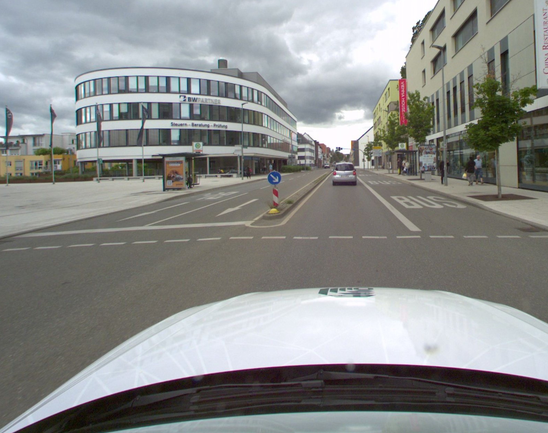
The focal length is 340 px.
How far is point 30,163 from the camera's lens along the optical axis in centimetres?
9177

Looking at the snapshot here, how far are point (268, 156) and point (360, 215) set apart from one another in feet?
159

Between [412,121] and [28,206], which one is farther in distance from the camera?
[412,121]

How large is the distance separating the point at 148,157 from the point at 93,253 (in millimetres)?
45865

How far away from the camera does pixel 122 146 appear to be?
50525 mm

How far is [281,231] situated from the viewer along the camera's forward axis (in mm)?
7803

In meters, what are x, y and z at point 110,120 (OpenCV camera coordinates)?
(-22.10, -13.39, 50.38)

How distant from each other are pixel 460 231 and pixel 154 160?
176 ft

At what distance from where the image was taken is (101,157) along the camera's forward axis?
51880 mm

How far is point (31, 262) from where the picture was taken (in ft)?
22.9

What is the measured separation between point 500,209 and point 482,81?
4.87m

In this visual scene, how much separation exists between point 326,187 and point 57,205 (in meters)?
13.8

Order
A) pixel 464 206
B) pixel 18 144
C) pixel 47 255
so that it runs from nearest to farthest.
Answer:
pixel 47 255, pixel 464 206, pixel 18 144

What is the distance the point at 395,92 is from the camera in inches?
2102

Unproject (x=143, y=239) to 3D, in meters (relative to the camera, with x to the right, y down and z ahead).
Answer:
(-2.73, 0.43, 8.21)

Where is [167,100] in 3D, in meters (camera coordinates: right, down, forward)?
(-14.60, -16.10, 48.91)

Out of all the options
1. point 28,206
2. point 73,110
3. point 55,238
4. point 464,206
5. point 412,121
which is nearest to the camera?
point 55,238

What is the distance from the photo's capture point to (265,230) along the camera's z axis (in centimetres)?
798

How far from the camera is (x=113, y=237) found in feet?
29.4

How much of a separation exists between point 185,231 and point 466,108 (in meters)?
20.1

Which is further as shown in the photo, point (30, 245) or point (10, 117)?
point (10, 117)

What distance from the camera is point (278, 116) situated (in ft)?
230

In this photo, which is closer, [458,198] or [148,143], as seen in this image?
[458,198]
